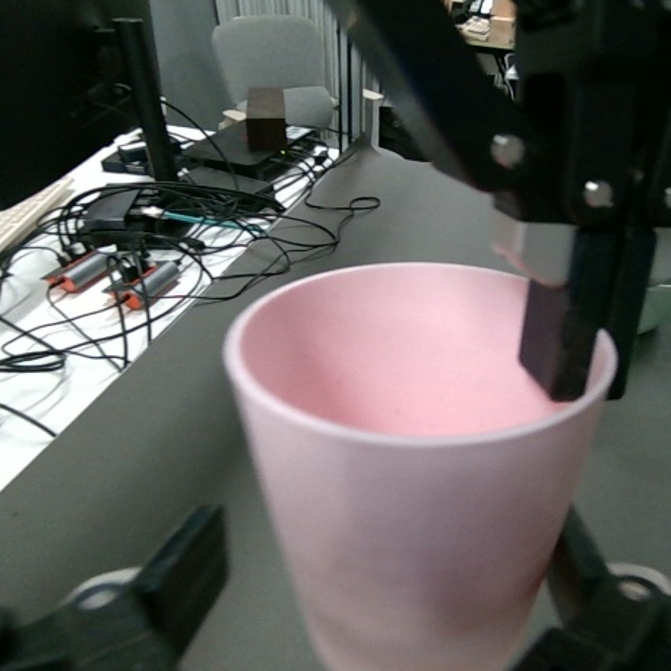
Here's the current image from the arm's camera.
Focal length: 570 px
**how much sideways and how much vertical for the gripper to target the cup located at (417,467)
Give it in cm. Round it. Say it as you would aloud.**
one centimetre right, four centimetres up

